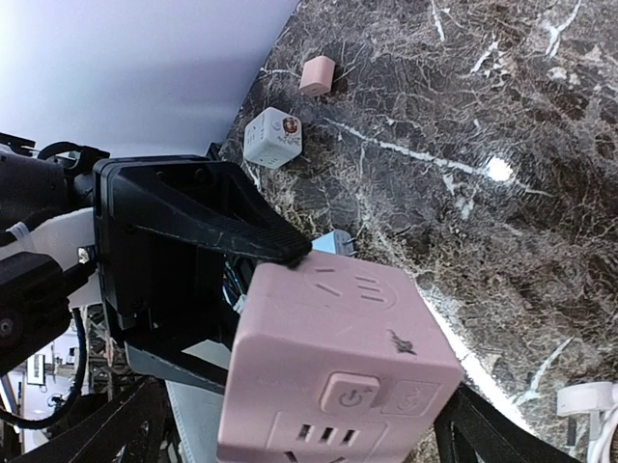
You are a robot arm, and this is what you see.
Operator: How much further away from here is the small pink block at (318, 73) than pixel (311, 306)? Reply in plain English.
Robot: Approximately 294mm.
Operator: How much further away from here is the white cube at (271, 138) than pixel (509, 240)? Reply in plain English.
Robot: Approximately 184mm.
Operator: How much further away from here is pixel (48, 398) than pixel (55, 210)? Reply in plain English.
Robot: Approximately 2072mm.
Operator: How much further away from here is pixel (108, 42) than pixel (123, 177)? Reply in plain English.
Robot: Approximately 344mm.
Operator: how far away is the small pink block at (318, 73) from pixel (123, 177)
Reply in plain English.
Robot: It's about 330mm.
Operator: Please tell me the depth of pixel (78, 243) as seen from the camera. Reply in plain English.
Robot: Somewhere near 133mm.
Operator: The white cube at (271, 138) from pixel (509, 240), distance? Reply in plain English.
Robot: 286mm
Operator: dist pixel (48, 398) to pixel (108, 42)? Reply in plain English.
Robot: Looks like 3259mm.
